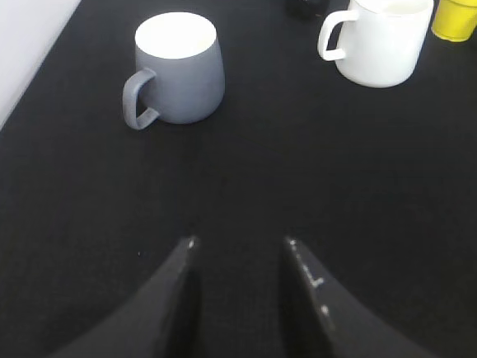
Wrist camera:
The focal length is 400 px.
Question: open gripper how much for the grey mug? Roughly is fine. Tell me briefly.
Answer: About 9 cm across.

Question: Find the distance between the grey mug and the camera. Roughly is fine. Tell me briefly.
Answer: Roughly 37 cm.

